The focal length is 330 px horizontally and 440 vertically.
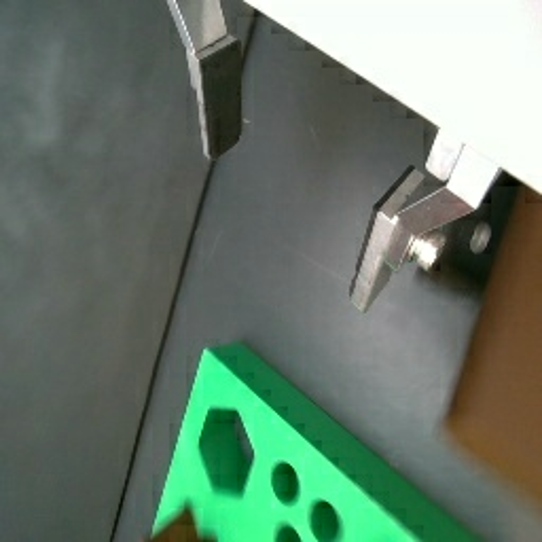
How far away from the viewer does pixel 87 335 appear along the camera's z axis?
328 mm

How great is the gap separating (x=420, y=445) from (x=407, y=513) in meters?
0.041

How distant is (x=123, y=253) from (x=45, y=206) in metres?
0.071

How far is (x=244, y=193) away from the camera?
313 millimetres

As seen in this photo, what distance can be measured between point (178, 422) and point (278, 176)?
0.213 meters

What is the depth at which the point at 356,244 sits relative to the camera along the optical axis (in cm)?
25.9

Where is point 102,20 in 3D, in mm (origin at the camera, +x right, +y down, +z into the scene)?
(-135, -158, 273)

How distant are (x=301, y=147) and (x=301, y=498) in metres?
0.205

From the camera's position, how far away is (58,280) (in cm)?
30.9

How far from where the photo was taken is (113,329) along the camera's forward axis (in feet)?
1.094

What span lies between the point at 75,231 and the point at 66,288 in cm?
4.3

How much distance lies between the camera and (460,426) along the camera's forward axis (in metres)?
0.127

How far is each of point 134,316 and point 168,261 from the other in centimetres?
5.5

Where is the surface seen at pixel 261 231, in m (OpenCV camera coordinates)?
(-0.003, -0.028, 0.302)

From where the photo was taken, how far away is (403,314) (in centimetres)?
24.1

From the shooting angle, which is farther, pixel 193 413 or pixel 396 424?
pixel 193 413

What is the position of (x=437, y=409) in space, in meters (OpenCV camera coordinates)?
(0.120, 0.071, 0.228)

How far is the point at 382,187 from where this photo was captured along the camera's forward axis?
25.0 centimetres

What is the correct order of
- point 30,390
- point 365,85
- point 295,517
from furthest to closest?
point 30,390, point 365,85, point 295,517

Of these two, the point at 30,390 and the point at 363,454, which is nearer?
the point at 363,454

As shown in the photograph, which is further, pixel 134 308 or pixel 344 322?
pixel 134 308

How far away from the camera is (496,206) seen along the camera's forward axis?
21.0 centimetres

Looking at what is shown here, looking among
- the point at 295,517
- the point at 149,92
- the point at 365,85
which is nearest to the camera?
the point at 295,517
